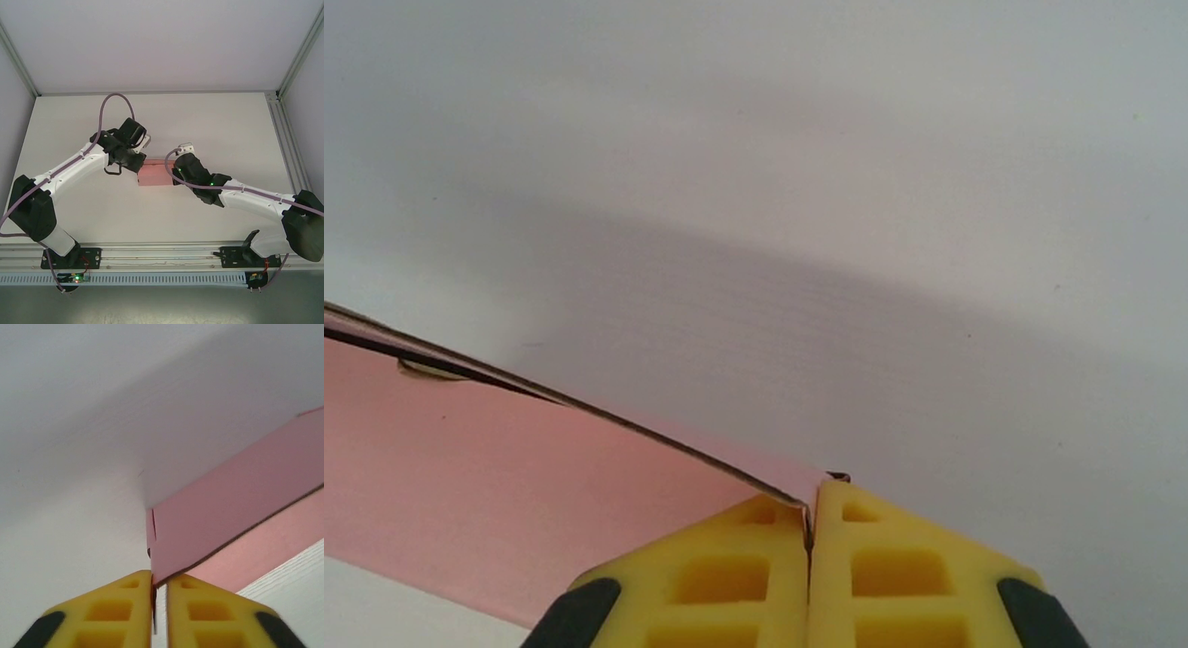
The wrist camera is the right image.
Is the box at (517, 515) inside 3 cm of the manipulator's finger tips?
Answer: no
